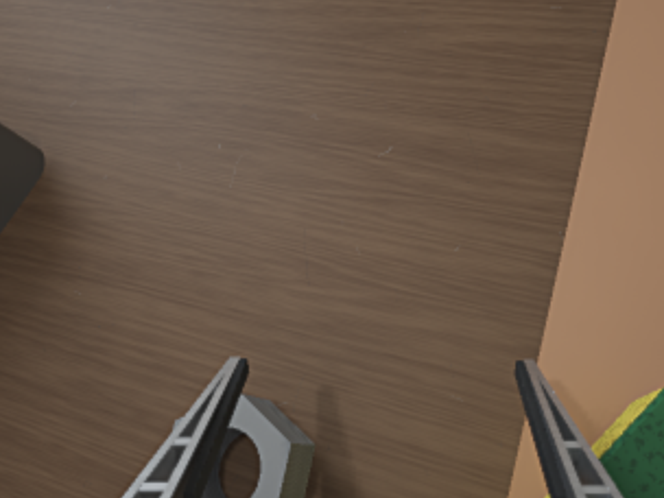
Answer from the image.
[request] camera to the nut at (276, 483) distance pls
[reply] 0.149 m.
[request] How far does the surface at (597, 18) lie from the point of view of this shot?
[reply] 0.194 m.
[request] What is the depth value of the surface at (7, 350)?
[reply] 0.223 m.
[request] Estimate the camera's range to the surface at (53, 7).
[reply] 0.295 m.
